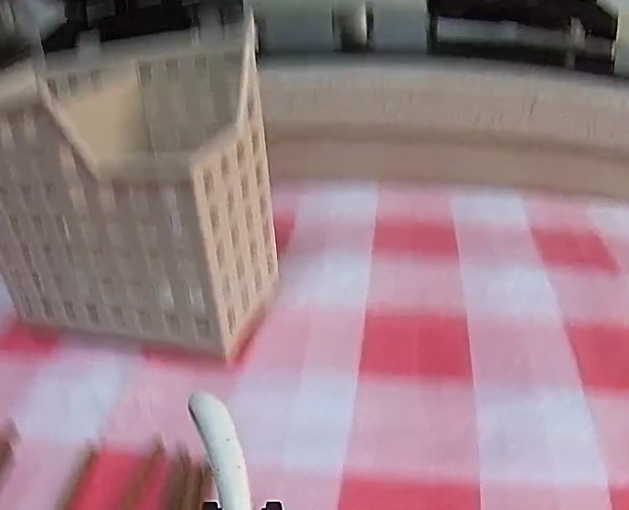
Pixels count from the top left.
[request] Which is farther away in this picture, the point at <332, 232> or the point at <150, 55>?
[reply] point at <332, 232>
[request] Between the point at <194, 23> and the point at <117, 431>, which is nearer the lens?
[reply] point at <117, 431>
[request] Looking at this photo, would you say the point at <463, 57> is nearer to the camera than the point at <98, 426>? Return a boolean.
[reply] False
[request] How far from the camera would you say the point at <249, 155> is? Measure in cm.
[reply] 27.7
